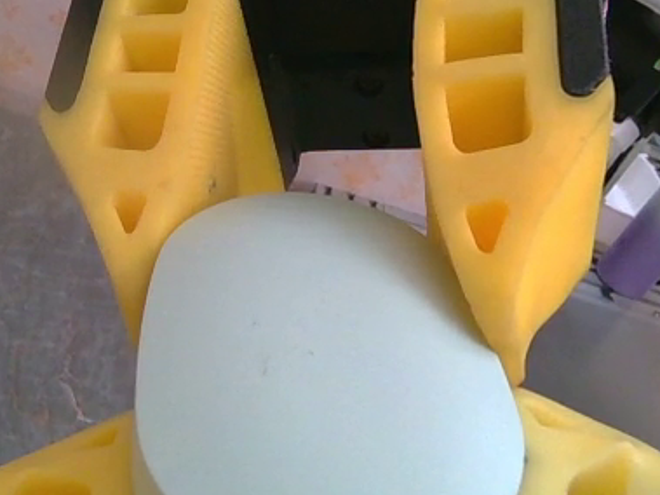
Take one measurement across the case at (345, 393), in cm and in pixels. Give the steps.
Physical size ≈ 3.9 cm
Edges: (136, 393), (512, 393)
Apparent size = 512 - 136 = 376 px
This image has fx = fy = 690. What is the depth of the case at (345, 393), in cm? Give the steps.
Distance = focal length * physical size / apparent size = 690 * 3.9 / 376 = 7.2 cm
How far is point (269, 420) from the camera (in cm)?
6.6
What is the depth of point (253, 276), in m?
0.081
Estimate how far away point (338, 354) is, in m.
0.072
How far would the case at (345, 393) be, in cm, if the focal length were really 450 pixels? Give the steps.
Distance = focal length * physical size / apparent size = 450 * 3.9 / 376 = 4.7 cm
